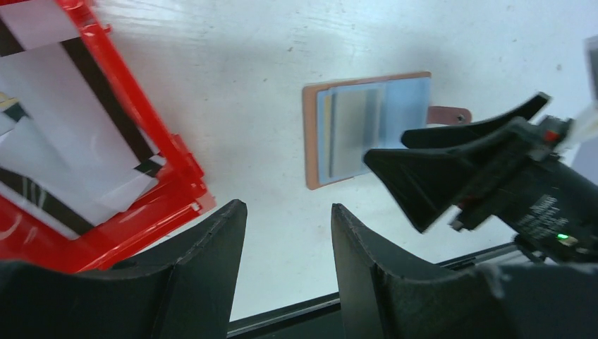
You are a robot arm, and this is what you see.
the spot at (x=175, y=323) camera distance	2.7 in
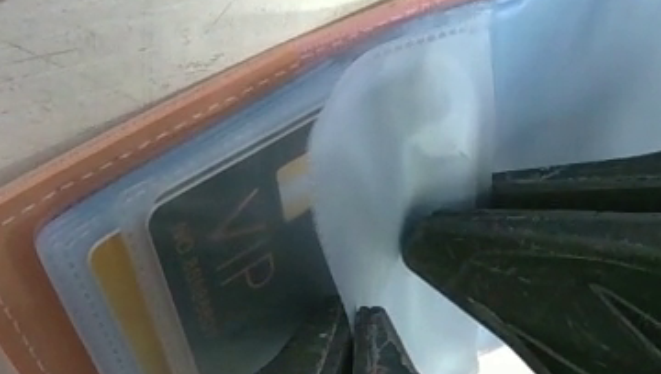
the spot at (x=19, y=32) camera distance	4.1 in
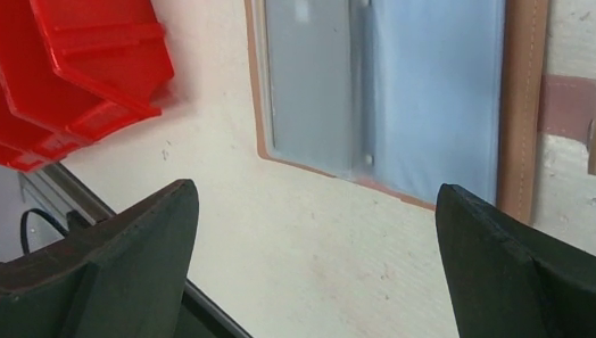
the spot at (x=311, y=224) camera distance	11.4 in
